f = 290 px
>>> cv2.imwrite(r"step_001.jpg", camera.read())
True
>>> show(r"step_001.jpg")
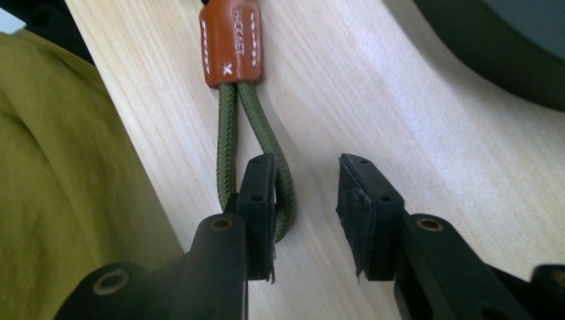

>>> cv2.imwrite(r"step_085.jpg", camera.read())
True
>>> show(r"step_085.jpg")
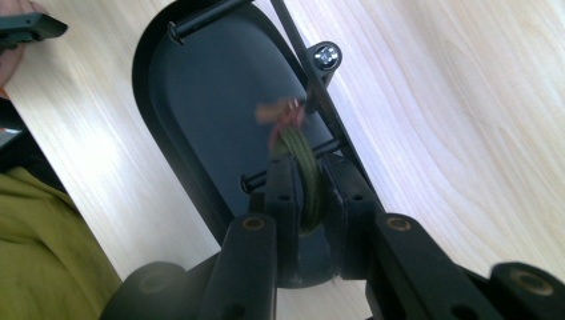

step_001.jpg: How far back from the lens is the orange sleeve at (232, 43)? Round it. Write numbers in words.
eleven centimetres
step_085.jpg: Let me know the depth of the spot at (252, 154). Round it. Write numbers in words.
thirty centimetres
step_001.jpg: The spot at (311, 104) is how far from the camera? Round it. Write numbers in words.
twelve centimetres
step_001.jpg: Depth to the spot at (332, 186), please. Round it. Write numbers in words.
twelve centimetres
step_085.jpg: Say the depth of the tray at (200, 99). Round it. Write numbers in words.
thirty centimetres
